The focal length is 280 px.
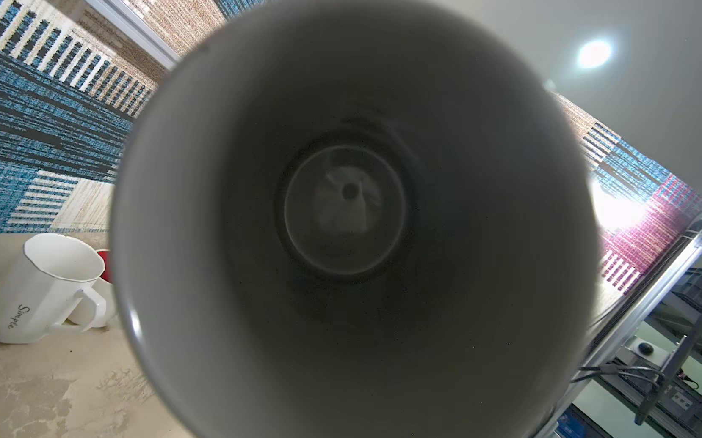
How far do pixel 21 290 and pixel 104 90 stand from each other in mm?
320

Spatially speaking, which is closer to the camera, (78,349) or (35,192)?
(78,349)

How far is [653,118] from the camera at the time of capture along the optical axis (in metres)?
0.753

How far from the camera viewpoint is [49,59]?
34.0 centimetres

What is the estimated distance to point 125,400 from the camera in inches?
13.80

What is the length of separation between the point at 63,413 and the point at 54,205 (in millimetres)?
361

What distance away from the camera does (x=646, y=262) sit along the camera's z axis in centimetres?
78.4

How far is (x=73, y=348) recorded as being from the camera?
13.67 inches

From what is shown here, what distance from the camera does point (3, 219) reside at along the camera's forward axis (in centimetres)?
39.9

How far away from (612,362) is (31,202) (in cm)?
124.7

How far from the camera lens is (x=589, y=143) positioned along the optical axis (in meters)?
0.784

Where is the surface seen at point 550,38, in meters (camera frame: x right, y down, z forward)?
(0.482, -0.416, 0.757)

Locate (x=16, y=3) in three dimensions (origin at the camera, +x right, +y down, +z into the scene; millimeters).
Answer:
(-396, -240, 286)

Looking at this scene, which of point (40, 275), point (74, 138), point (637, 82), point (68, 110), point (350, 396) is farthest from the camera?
point (637, 82)

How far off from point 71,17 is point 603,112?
1065 millimetres

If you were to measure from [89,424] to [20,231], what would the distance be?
36.7 cm

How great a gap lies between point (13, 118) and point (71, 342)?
1.007ft

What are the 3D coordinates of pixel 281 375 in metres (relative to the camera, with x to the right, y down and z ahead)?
(-0.018, 0.037, 0.071)

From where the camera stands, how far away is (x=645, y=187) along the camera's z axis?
2.571 ft

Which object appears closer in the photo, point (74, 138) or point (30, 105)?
point (30, 105)

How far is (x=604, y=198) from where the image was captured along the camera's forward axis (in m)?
0.786

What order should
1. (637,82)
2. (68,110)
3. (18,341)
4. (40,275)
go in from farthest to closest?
(637,82) > (68,110) > (18,341) > (40,275)
